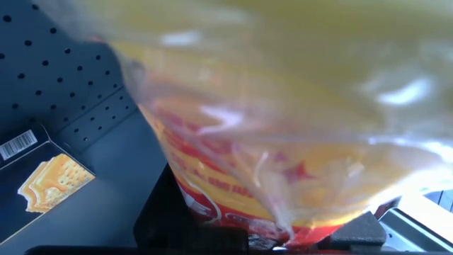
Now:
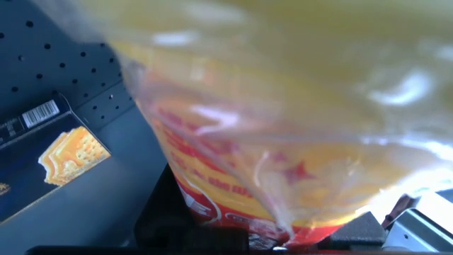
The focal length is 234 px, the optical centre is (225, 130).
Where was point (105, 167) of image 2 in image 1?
[90, 189]
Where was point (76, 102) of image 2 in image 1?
[56, 127]
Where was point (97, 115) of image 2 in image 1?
[79, 137]
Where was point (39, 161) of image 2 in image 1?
[19, 192]
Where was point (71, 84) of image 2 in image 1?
[50, 110]
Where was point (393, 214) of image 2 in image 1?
[378, 213]
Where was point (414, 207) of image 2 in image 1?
[396, 206]
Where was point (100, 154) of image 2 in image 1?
[83, 178]
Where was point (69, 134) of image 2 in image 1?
[49, 163]
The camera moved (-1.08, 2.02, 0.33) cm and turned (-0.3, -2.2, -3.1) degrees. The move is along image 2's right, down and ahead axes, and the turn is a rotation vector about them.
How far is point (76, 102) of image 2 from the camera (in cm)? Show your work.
Match in image 1: (56, 127)
Lens distortion: small
With the camera's turn undone = (56, 127) rotated by (0.3, 2.2, 3.1) degrees = (70, 117)
Shift in y = 117 - 102 = 15 px
Pixels from centre = 117 - 130 = -13 px
Depth = (focal length · move down - pixels from centre · move ahead) / shift = (234 · 2.02 - (-13) · 0.33) / 15 = (472.68 - (-4.29)) / 15 = 476.97 / 15 = 31.8 cm
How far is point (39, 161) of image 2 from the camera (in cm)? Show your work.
Match in image 1: (19, 192)
Lens distortion: small
With the camera's turn undone = (19, 192) rotated by (0.3, 2.2, 3.1) degrees = (32, 178)
Shift in y = 178 - 161 = 17 px
Pixels from centre = 178 - 130 = 48 px
Depth = (focal length · move down - pixels from centre · move ahead) / shift = (234 · 2.02 - 48 · 0.33) / 17 = (472.68 - 15.84) / 17 = 456.84 / 17 = 26.9 cm
